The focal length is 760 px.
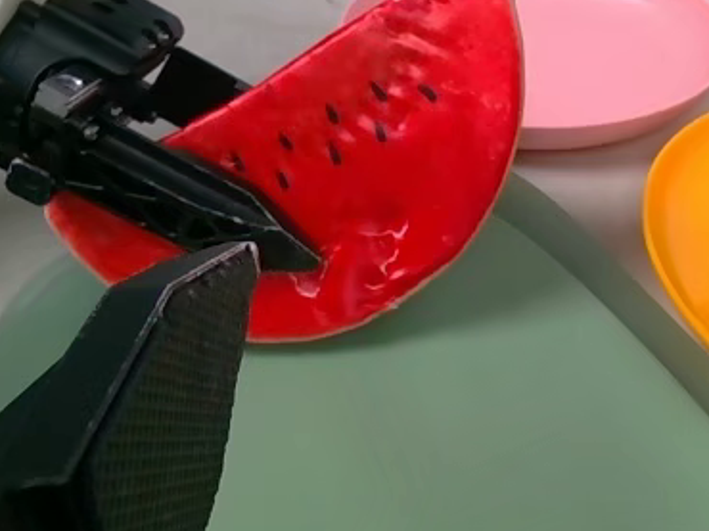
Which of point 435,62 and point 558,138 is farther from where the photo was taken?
point 558,138

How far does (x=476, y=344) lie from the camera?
244mm

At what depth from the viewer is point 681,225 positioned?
263 millimetres

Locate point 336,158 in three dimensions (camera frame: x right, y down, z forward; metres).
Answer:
(-0.005, -0.033, 0.233)

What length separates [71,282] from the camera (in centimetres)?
28.9

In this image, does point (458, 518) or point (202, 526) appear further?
point (458, 518)

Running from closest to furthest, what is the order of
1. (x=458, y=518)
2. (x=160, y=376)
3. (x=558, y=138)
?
(x=160, y=376) < (x=458, y=518) < (x=558, y=138)

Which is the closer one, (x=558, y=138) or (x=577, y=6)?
(x=558, y=138)

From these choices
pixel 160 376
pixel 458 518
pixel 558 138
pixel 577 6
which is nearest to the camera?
pixel 160 376

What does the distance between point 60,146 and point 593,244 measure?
0.589 feet

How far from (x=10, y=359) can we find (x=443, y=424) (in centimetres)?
14.6

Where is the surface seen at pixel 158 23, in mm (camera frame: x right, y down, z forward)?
(-67, -83, 262)

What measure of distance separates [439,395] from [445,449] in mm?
19

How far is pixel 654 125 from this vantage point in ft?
1.007

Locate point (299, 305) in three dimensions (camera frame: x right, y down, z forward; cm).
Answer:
(-1.7, 1.3, 24.6)

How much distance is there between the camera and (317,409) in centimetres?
23.4

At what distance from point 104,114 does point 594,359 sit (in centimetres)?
16.6

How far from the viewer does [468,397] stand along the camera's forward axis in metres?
0.229

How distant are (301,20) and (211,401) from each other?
1.256 feet

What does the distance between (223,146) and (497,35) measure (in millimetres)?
89

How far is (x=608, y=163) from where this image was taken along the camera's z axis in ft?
0.994

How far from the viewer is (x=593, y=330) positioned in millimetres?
241

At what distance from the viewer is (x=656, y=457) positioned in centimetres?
20.6
